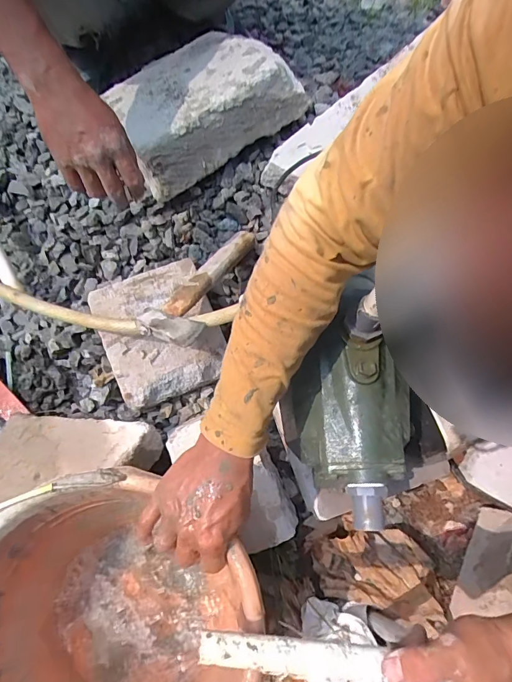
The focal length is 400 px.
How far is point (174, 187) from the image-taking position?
2.061 ft

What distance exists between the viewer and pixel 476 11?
200mm

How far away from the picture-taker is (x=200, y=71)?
2.024 feet

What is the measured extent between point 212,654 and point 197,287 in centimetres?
40.7

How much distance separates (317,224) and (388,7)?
106.5 centimetres

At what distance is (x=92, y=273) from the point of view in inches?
25.87

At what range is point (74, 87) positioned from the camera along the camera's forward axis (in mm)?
399

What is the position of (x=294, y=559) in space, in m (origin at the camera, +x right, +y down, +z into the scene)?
(0.058, 0.329, 0.597)

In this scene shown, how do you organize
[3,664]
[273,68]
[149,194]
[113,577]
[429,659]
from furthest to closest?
[149,194] → [273,68] → [113,577] → [3,664] → [429,659]

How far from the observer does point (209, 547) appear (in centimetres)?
32.8

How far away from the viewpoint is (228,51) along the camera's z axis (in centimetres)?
63.0

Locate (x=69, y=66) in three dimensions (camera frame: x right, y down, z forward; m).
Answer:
(-0.191, -0.280, 0.405)

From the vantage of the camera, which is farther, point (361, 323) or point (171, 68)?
point (171, 68)

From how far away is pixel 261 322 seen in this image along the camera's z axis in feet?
1.062

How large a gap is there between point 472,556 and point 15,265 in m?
0.863

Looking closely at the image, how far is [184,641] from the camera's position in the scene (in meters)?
0.468

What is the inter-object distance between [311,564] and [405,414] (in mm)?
313

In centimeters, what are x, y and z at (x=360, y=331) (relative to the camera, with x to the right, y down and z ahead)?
(10.2, -0.9, 38.9)

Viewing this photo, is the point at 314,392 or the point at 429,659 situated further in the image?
the point at 314,392

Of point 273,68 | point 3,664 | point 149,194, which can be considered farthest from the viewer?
point 149,194

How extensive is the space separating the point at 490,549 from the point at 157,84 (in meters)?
0.843

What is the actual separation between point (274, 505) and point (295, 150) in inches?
20.67

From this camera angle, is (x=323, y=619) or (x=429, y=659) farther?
(x=323, y=619)
